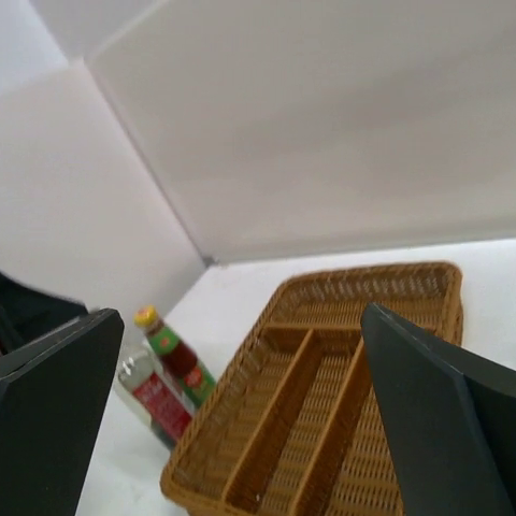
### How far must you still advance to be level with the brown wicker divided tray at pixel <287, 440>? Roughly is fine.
3 inches ahead.

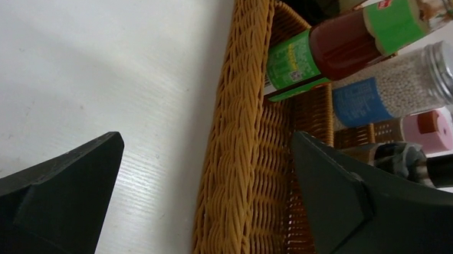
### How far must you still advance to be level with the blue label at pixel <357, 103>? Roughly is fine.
4 inches ahead.

